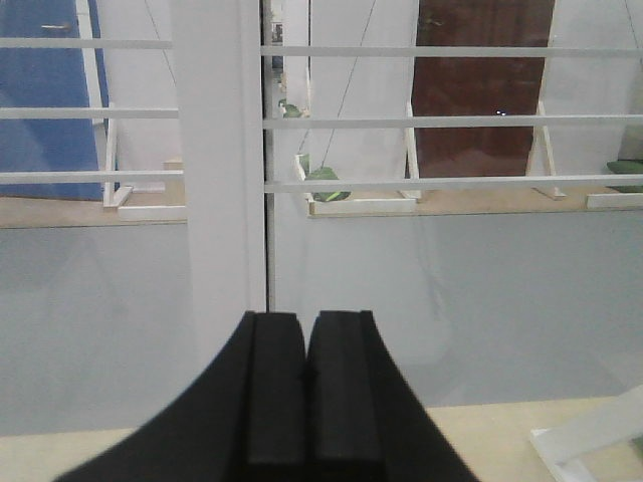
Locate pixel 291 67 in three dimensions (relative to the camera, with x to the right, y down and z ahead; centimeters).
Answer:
(-1.8, -14.3, 47.1)

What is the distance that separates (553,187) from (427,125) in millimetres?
159

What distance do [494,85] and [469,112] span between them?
35 mm

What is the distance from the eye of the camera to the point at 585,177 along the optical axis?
0.530 meters

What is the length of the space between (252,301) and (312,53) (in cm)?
26.1

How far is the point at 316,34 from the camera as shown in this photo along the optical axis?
0.463 metres

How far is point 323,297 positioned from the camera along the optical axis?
562mm

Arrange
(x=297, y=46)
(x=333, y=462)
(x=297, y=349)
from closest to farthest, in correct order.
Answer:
(x=333, y=462), (x=297, y=349), (x=297, y=46)

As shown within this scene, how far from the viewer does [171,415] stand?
7.7 centimetres

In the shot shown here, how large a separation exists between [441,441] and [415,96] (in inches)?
17.45

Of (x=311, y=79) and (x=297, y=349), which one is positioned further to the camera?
(x=311, y=79)

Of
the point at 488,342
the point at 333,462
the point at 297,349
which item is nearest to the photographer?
the point at 333,462

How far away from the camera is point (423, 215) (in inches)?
20.93

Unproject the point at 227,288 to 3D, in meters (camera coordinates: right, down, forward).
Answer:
(-0.088, 0.074, 0.526)

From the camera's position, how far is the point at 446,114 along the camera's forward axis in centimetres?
49.2

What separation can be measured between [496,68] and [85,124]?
0.434 m

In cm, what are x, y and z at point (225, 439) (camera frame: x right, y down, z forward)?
(-1.2, 3.1, 7.0)

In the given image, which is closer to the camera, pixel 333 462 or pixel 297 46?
pixel 333 462

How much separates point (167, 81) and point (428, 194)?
294 mm

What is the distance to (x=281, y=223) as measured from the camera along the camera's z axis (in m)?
0.522

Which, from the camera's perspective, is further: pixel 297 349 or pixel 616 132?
pixel 616 132

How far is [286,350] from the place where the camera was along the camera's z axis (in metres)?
0.097

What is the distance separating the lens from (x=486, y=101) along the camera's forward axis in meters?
0.491
